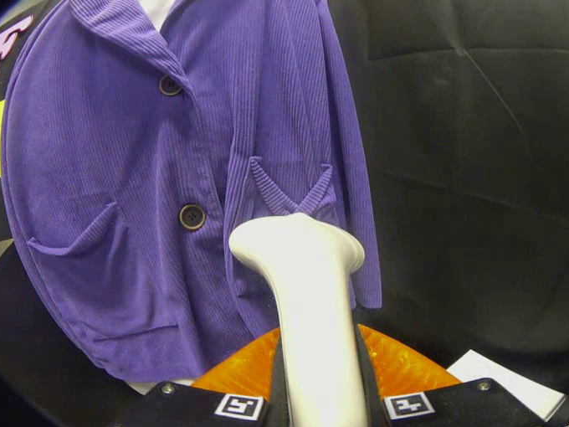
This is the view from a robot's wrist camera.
Depth check: which is nearer the camera, the surface at (x=164, y=130) or the white garment steamer @ (x=312, y=318)? Answer: the white garment steamer @ (x=312, y=318)
If I'm looking through this camera, how far away is the purple corduroy jacket @ (x=174, y=167), in m? Round it. Answer: roughly 0.19 m
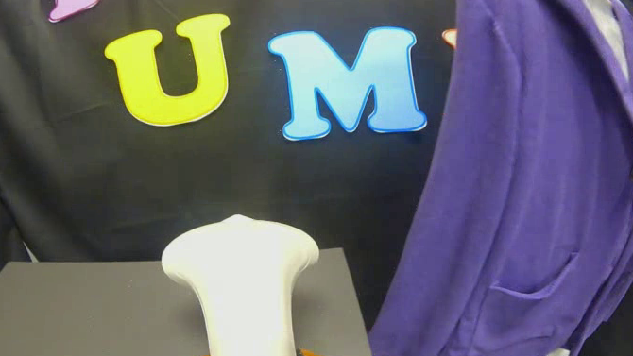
Depth check: which is nearer the camera, the surface at (x=201, y=324) or the surface at (x=107, y=168)? Answer: the surface at (x=201, y=324)
If I'm looking through this camera, how far away is the grey table @ (x=74, y=335), in m? Round it. Answer: roughly 0.21 m
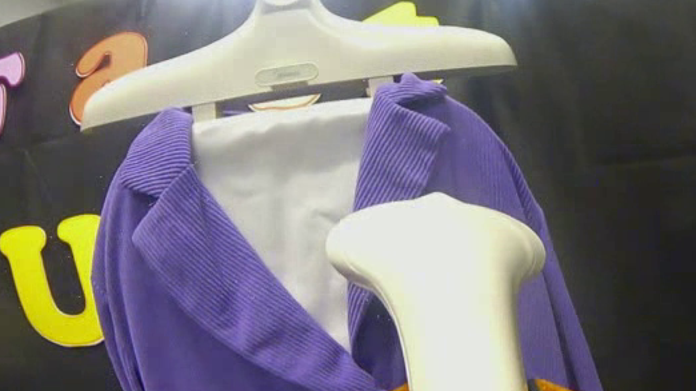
Depth check: which is nearer the camera, the surface at (x=632, y=268) or the surface at (x=254, y=262)? Answer: the surface at (x=254, y=262)
If I'm looking through this camera, how far away is the purple jacket @ (x=215, y=323), in m? Round it. Answer: roughly 0.27 m
